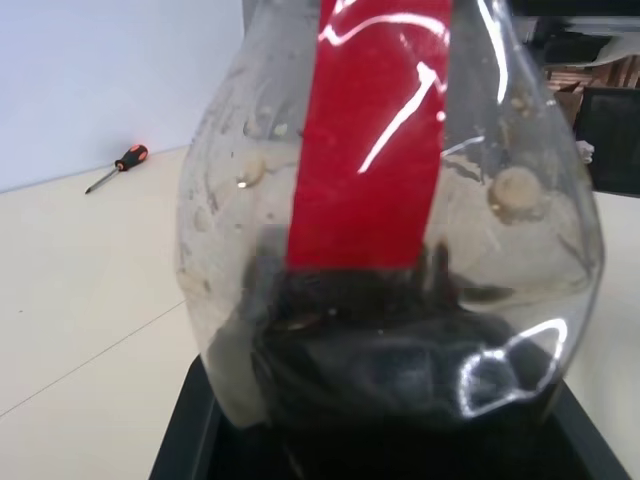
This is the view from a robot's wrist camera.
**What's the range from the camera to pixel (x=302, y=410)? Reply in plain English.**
The camera sees pixel (x=302, y=410) at a depth of 7.1 cm.

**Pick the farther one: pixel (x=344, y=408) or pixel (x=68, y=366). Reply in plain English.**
Of pixel (x=344, y=408) and pixel (x=68, y=366), the more remote from the camera is pixel (x=68, y=366).

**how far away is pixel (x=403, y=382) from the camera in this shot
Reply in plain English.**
Relative to the camera, pixel (x=403, y=382) sits at a depth of 7.1 cm.

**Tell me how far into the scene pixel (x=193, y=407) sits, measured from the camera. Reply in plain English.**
Pixel (x=193, y=407) has a depth from the camera of 7.2 cm.

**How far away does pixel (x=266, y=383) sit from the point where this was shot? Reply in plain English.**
Pixel (x=266, y=383) appears at a camera distance of 7.2 cm.

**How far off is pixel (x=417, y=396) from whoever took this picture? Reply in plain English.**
Looking through the camera, pixel (x=417, y=396) is about 7.1 cm away.

